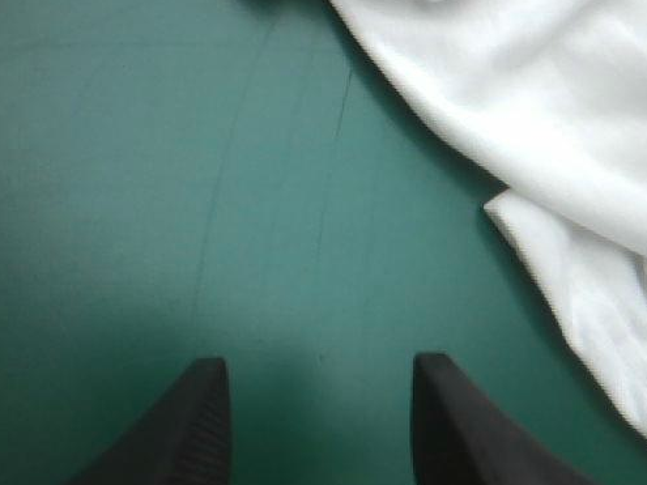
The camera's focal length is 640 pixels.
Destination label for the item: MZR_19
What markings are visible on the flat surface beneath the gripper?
Thin, dark scratch-like lines
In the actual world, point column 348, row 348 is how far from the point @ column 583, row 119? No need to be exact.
4 in
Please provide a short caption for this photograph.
White fabric on a green surface
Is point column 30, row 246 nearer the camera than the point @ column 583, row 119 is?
yes
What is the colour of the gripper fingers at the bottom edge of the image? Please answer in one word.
Black
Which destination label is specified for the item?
The specified destination label is MZR_19.
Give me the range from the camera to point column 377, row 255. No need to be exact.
8 in
